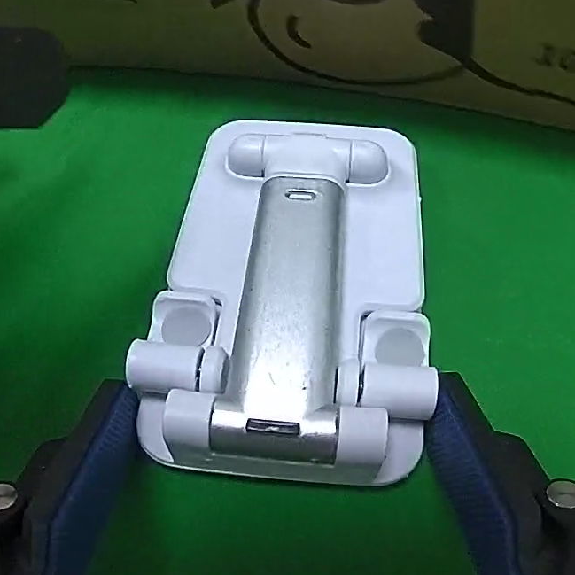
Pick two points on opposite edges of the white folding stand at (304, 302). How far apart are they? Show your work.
True span ~ 5.9 cm
Edges: (158, 295), (419, 309)
Span in pixels = sqrt((419 - 158)**2 + (309 - 295)**2) = 261 px
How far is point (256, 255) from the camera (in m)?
0.129
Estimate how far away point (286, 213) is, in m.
0.136
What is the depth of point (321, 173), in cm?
14.5
